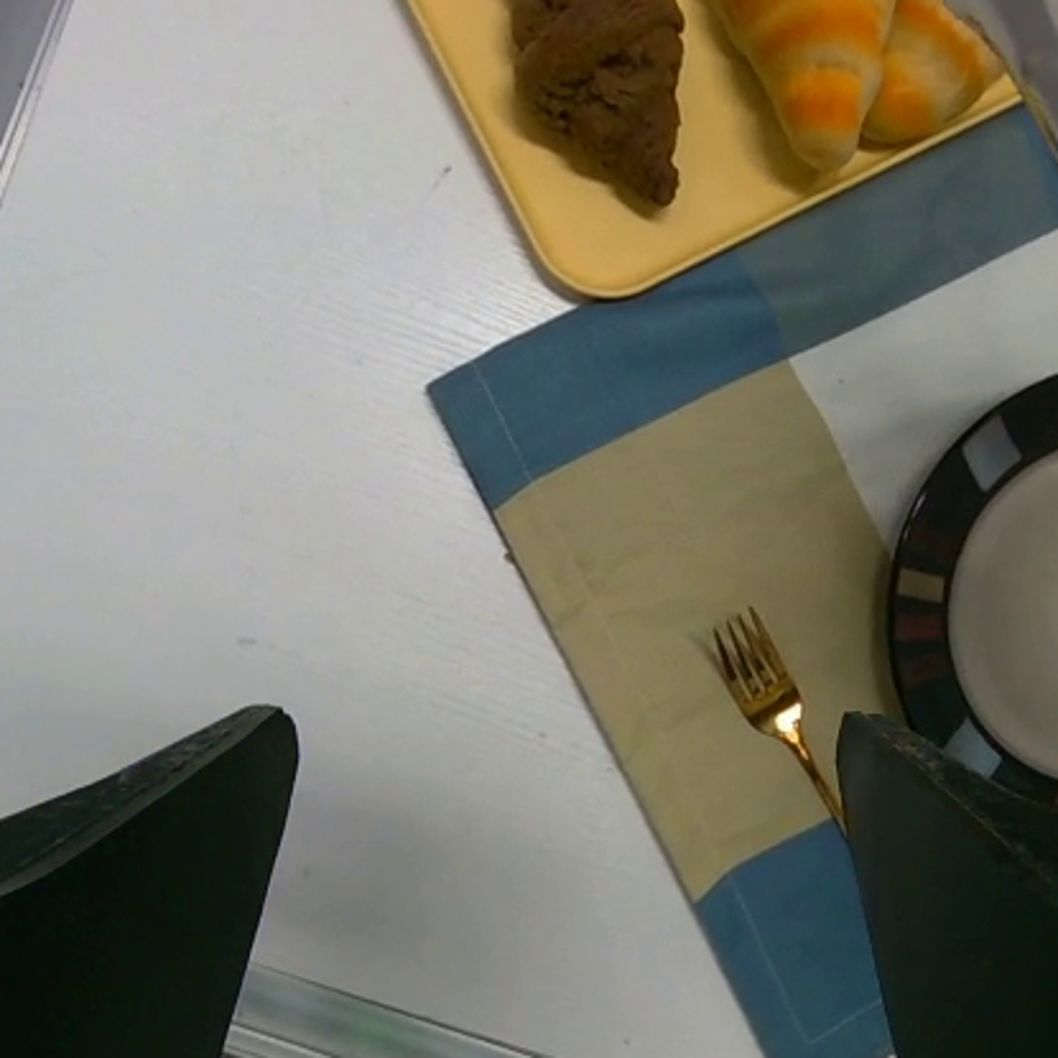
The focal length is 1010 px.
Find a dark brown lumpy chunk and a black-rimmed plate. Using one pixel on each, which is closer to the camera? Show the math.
Dark brown lumpy chunk: pixel (600, 90), depth ≈ 39.3 cm
Black-rimmed plate: pixel (936, 549), depth ≈ 43.9 cm
Comparison: 39.3 < 43.9
Closer: dark brown lumpy chunk
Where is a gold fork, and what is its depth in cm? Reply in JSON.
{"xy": [771, 694], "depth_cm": 45.1}
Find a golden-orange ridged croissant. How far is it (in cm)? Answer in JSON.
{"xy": [817, 72], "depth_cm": 39.7}
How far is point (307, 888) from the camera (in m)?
0.441
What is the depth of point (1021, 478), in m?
0.446
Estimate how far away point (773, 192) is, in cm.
43.9
